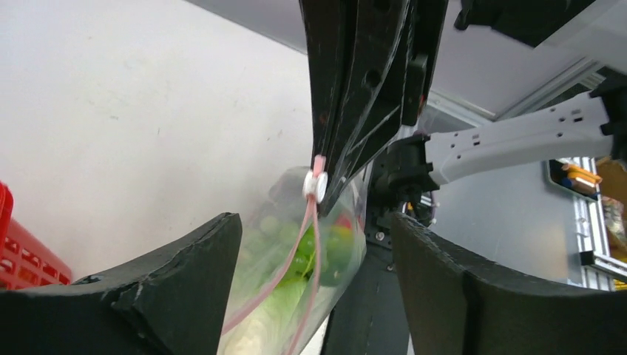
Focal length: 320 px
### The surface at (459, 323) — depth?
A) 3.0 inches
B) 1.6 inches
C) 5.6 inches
A) 3.0 inches

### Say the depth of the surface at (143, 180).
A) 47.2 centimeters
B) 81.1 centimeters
A) 47.2 centimeters

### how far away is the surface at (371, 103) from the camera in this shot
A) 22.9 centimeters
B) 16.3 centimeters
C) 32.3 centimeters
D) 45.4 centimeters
B) 16.3 centimeters

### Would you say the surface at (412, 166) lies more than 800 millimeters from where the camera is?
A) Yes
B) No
B) No

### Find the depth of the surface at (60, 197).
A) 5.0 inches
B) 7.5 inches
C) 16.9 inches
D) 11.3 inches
C) 16.9 inches

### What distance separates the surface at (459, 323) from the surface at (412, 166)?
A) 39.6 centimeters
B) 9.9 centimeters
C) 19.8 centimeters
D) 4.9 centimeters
A) 39.6 centimeters

